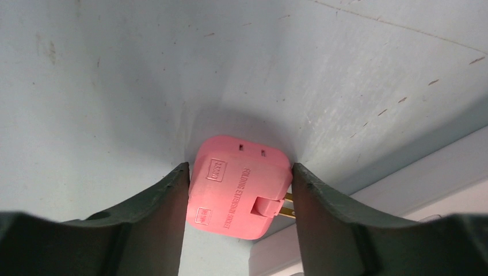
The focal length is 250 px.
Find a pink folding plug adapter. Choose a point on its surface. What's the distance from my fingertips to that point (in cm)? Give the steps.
Where the fingertips would meet: pixel (243, 169), depth ≈ 14.9 cm
Pink folding plug adapter: pixel (239, 193), depth ≈ 13.8 cm
Forward = object depth - fingertip depth = 13.8 - 14.9 = -1.1 cm
Right of the fingertips ≈ -0.2 cm
Down from the fingertips ≈ 1.2 cm
Straight-line distance = √(forward² + right² + down²) = √((-1.1)² + (-0.2)² + 1.2²) = 1.6 cm
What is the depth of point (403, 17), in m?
0.108
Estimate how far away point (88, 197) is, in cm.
17.1
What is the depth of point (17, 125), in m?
0.143
